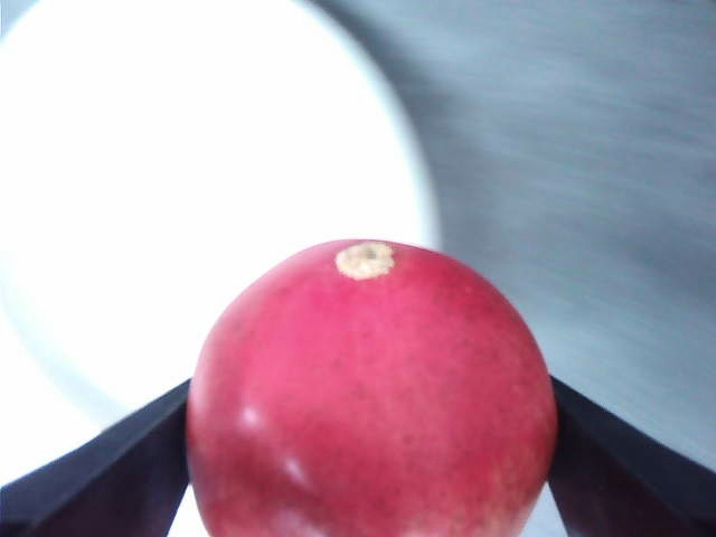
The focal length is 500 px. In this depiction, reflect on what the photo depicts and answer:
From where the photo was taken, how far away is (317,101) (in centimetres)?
19.3

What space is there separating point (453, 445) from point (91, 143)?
8.27 inches

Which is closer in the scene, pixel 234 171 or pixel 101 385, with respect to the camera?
pixel 234 171

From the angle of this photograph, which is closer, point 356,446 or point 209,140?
point 356,446

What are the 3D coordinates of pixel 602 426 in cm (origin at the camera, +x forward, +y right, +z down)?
(9.5, 4.4, 3.0)

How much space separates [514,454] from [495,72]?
14.2cm

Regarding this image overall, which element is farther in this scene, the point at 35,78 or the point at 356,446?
the point at 35,78

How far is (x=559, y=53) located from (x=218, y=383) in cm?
15.8

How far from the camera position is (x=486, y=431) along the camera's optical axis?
85mm

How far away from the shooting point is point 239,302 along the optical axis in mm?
104

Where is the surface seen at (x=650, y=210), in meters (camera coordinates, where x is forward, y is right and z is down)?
(0.180, 0.100, -0.020)

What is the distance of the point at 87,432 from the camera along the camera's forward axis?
267mm

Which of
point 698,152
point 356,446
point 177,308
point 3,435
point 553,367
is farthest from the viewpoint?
point 3,435

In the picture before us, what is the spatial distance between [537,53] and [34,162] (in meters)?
0.212

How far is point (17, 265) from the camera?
0.232m

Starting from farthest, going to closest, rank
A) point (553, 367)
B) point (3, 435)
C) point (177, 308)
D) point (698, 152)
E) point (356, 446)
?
point (3, 435) > point (177, 308) > point (553, 367) > point (698, 152) > point (356, 446)

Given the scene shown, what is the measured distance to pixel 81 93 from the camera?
0.214 m

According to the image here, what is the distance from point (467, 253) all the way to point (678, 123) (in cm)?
8.3

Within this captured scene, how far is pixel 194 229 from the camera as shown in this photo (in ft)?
0.724

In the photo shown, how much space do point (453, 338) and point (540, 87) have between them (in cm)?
12.7

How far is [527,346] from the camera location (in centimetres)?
9.8

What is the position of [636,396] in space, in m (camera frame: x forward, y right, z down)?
(0.193, 0.102, 0.049)

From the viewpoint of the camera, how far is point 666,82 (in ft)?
0.560
